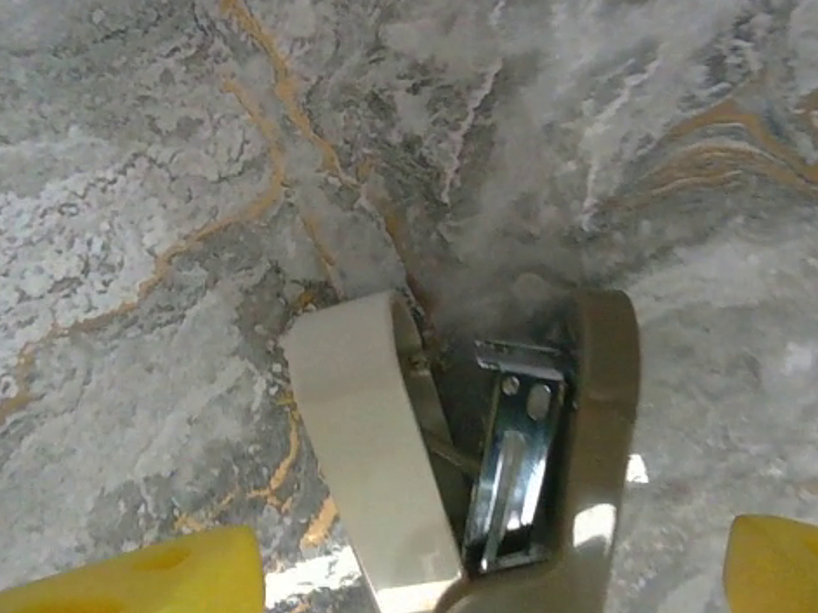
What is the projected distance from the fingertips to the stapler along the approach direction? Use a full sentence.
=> The forward offset of the stapler from the gripper's fingertips along the tool axis is 8 mm.
